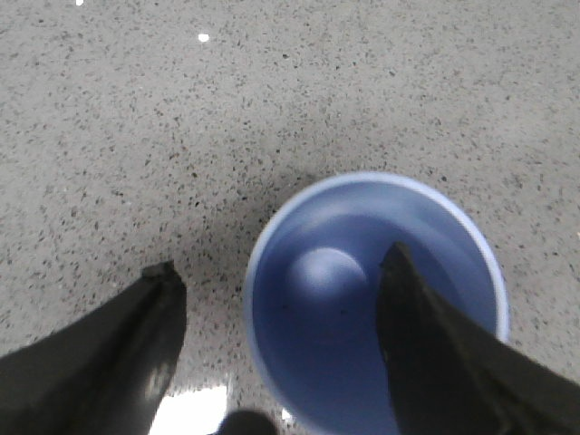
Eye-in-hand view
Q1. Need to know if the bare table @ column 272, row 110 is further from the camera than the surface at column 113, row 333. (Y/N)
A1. Y.

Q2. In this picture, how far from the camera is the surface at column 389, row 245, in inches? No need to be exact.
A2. Estimated at 7 inches.

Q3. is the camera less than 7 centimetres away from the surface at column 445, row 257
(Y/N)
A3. N.

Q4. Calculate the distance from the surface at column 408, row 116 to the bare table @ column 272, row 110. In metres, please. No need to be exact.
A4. About 0.08 metres.

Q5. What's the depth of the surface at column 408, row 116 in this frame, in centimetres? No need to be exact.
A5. Approximately 26 centimetres.

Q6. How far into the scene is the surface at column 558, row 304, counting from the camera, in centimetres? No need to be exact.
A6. Around 24 centimetres.

